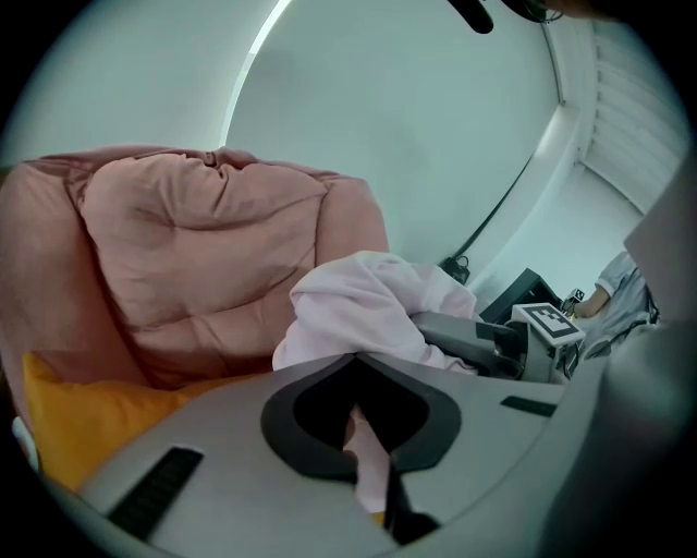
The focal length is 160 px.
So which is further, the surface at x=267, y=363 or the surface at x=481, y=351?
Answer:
The surface at x=267, y=363.
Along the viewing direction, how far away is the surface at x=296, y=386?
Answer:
About 6.6cm.
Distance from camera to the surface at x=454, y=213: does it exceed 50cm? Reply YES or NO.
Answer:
YES.
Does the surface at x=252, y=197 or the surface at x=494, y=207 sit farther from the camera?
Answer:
The surface at x=494, y=207.
